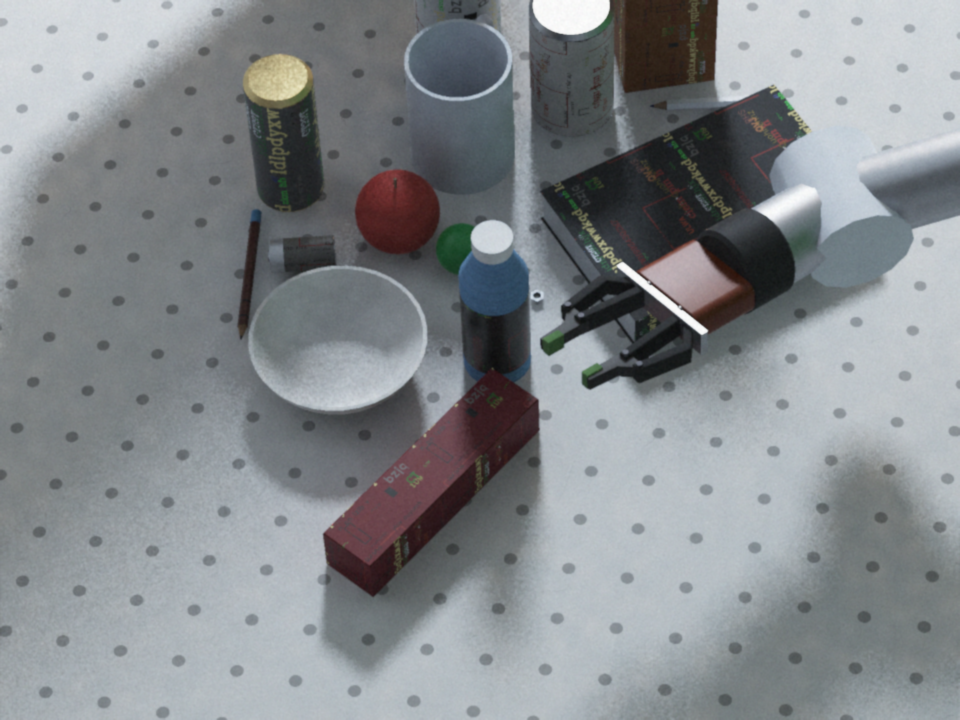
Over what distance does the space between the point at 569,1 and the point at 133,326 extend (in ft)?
1.366

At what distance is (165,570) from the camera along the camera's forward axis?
7.848 ft

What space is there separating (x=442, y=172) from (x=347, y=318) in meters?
0.146

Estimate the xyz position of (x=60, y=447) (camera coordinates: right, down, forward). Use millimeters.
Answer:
(-312, 65, 2458)

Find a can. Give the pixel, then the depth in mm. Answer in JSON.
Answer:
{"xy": [284, 132], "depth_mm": 2497}

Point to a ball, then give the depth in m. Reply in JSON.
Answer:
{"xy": [454, 246], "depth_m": 2.511}

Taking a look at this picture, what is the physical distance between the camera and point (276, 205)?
2572mm

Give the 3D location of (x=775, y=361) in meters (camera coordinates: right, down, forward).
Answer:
(0.222, 0.001, 2.484)

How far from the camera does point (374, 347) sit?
249.8 cm

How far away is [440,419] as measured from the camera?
2411mm

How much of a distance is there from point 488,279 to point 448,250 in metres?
0.135

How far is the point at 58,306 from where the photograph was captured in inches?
99.77

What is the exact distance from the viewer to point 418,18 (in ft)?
8.566

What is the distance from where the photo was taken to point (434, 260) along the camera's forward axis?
2.549 m

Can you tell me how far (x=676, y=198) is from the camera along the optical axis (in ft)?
8.315

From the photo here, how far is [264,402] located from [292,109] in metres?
0.221

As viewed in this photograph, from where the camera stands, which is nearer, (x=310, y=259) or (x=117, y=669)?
(x=117, y=669)

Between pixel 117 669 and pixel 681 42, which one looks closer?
pixel 117 669
